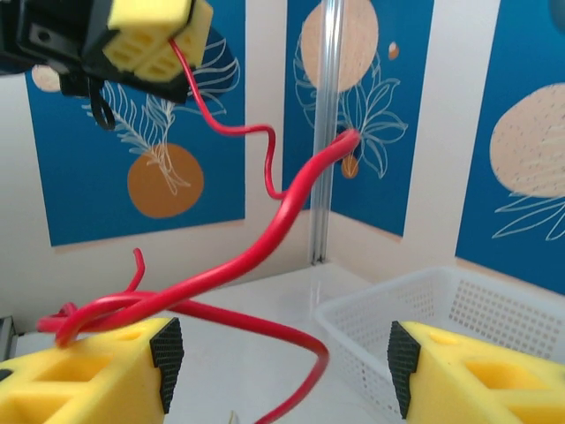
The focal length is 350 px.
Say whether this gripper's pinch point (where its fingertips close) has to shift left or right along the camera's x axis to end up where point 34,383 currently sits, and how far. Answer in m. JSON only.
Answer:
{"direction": "left", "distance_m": 0.045}

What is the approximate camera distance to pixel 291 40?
2.693ft

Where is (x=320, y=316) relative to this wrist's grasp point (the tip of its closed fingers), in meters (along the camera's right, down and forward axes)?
(0.055, 0.116, 0.402)

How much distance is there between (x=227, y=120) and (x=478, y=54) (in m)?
0.502

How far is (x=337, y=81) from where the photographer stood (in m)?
0.890

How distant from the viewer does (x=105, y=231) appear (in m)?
0.695

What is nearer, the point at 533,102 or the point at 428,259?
the point at 533,102

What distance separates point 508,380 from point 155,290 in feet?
2.621

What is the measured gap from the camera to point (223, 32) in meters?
0.729

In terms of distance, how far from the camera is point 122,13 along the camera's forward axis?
162 millimetres

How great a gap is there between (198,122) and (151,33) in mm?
596

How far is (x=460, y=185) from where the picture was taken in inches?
25.58

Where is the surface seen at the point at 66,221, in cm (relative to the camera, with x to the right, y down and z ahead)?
(-40.6, 1.7, 65.2)

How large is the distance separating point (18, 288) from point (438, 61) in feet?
2.944

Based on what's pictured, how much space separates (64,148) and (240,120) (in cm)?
35.9

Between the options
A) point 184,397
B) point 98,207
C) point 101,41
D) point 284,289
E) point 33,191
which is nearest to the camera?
point 101,41

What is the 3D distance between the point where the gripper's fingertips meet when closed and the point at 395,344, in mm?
29

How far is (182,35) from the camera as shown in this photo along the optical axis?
172mm

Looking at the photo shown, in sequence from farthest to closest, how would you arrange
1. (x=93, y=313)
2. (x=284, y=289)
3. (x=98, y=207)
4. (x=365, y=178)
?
(x=365, y=178)
(x=284, y=289)
(x=98, y=207)
(x=93, y=313)

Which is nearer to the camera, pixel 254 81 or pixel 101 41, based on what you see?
pixel 101 41

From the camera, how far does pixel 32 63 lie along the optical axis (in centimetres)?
28.4

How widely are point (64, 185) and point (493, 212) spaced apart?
776 millimetres

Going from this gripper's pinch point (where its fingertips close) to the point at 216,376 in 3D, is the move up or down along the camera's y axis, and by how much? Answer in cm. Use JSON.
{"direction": "down", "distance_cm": 21.3}

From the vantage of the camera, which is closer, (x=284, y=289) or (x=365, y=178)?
(x=284, y=289)

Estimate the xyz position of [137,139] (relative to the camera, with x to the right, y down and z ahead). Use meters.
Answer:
(-0.284, -0.145, 0.685)

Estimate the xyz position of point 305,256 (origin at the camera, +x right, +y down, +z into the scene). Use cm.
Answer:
(7.1, 13.0, 101.2)

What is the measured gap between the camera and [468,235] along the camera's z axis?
64.7 centimetres
